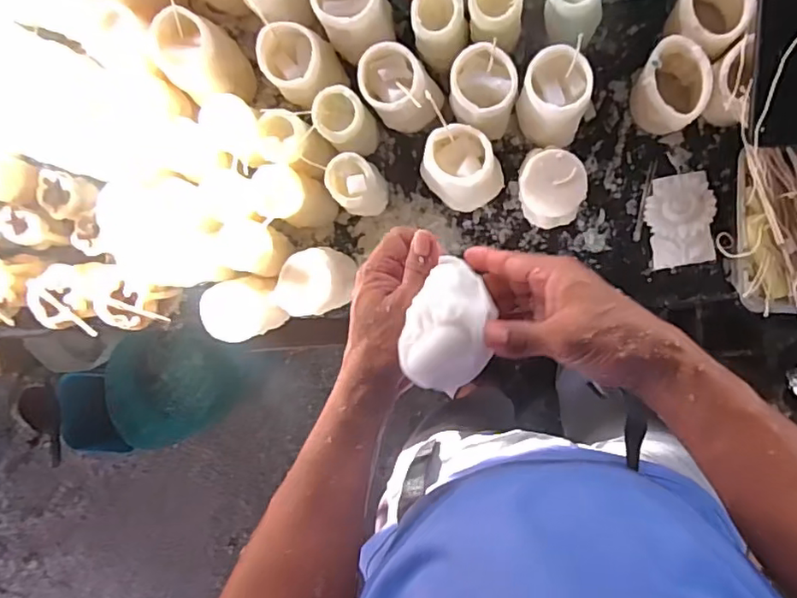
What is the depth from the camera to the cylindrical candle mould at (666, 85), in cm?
58.1
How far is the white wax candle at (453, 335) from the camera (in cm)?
40.6
